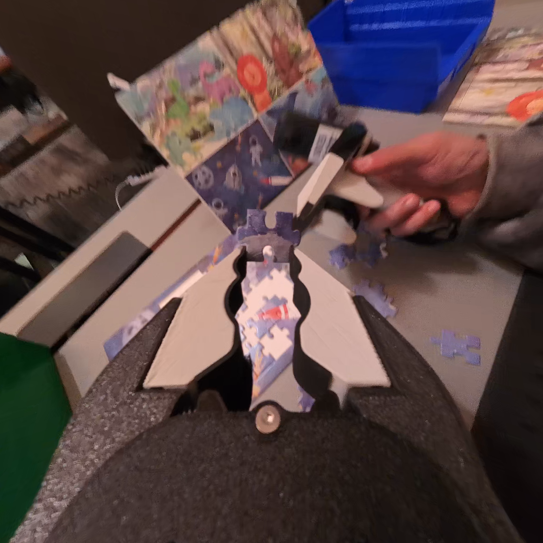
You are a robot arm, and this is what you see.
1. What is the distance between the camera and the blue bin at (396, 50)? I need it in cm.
34.2 cm or so.
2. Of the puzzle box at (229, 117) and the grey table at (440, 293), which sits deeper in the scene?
The puzzle box, by depth.
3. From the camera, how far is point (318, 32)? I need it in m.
Maybe 0.476 m.
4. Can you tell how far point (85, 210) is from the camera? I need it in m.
Its depth is about 1.821 m.
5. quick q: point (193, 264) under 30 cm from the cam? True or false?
false
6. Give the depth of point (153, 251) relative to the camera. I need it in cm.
Somewhere near 42.5 cm.
